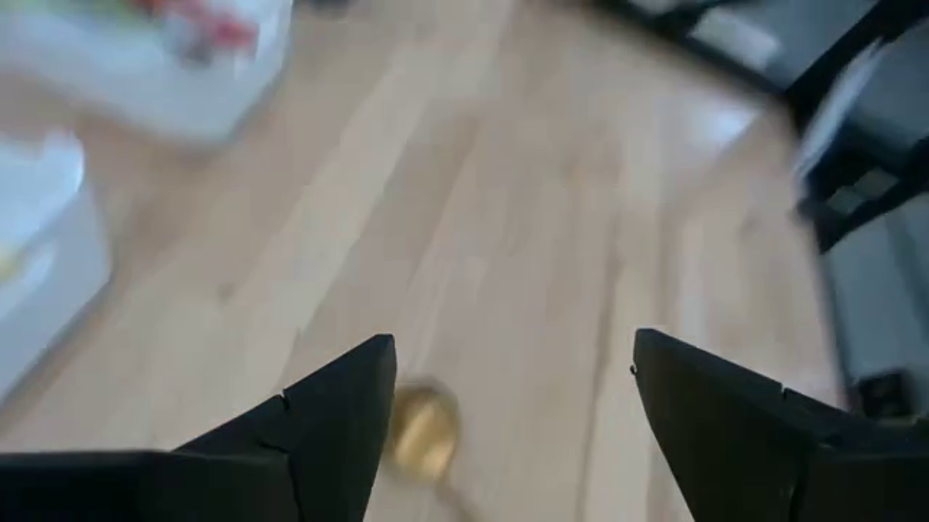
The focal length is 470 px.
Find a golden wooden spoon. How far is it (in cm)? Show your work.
Location: (424, 435)
Endpoints: (387, 459), (456, 450)
Size in the image = √((456 − 387)² + (459 − 450)²) = 70 px
Physical size ≈ 3.8 cm
Distance = focal length × physical size / size in the image = 470 × 3.8 / 70 = 25.5 cm
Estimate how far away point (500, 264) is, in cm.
34.6
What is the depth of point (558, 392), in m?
0.31
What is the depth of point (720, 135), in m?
0.55
